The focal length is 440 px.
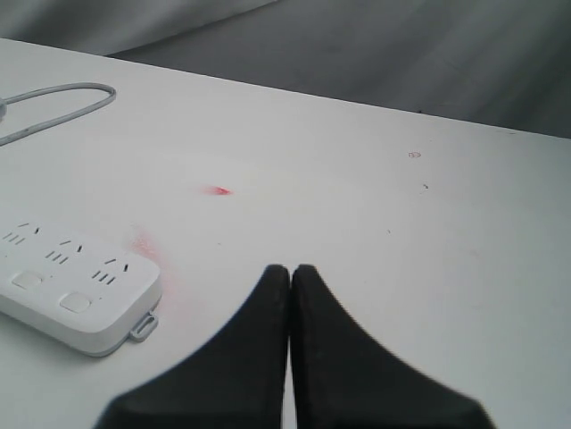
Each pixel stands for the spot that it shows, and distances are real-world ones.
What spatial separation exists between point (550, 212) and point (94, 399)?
456 millimetres

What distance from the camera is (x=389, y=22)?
87.8cm

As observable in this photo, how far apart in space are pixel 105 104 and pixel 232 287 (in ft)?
1.21

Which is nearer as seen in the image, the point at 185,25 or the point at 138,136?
the point at 138,136

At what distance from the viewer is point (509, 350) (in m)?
0.31

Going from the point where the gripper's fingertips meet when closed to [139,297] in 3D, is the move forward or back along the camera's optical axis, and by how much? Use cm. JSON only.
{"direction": "forward", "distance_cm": 15.6}

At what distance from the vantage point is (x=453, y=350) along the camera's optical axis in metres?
0.31

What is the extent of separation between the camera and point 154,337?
28.4 cm

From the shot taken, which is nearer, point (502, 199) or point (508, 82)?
point (502, 199)

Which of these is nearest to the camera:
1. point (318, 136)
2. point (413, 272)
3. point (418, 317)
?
point (418, 317)

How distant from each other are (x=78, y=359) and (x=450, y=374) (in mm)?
234

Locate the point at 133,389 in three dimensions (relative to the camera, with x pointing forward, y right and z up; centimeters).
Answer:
(25.3, -8.6, -11.0)

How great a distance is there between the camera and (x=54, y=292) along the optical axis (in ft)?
0.90

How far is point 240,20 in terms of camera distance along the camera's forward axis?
927 mm

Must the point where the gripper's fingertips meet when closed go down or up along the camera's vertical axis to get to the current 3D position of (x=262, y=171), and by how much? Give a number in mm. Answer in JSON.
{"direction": "up", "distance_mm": 61}

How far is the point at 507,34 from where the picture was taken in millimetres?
857

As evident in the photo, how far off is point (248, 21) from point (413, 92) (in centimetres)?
37.9

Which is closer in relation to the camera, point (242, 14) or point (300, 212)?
point (300, 212)

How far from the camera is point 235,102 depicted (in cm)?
62.6

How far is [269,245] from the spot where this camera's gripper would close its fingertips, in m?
0.26

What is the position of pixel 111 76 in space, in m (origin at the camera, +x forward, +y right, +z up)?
(0.663, -0.259, 0.180)

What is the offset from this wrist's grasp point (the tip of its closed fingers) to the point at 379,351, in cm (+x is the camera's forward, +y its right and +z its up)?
(-4.6, 1.4, 0.8)

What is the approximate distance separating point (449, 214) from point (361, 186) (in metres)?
0.09

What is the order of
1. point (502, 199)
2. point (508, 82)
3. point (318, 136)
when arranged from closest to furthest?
point (502, 199) < point (318, 136) < point (508, 82)

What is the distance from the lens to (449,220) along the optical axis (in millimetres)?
437

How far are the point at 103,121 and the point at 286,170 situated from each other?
23.7 centimetres

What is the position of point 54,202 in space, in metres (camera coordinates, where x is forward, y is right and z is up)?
(0.398, -0.206, -0.005)
